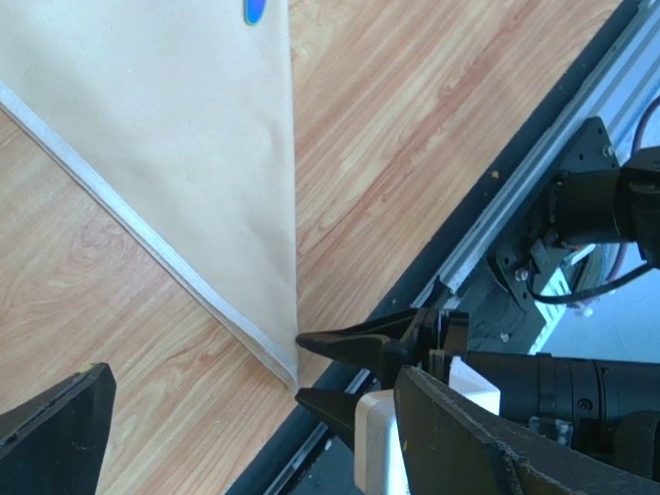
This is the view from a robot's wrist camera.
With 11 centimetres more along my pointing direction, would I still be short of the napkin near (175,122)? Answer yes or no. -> yes
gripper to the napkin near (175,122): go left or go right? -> Pretty sure it's left.
